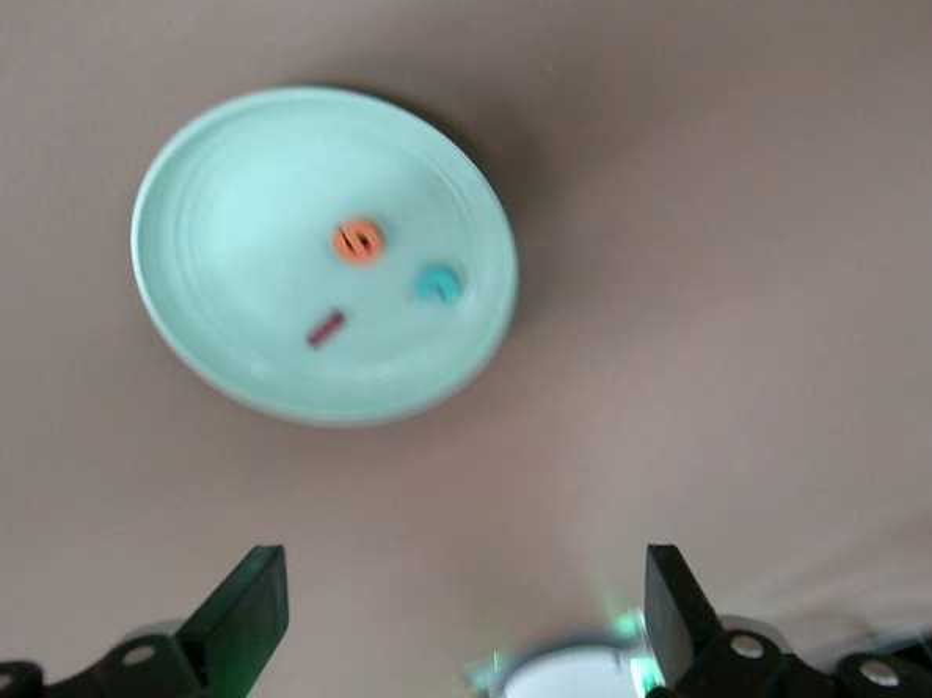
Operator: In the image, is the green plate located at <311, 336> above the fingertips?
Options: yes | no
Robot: yes
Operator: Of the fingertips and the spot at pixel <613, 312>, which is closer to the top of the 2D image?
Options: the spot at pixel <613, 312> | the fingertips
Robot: the spot at pixel <613, 312>
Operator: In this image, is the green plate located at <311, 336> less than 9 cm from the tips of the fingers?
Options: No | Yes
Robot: No
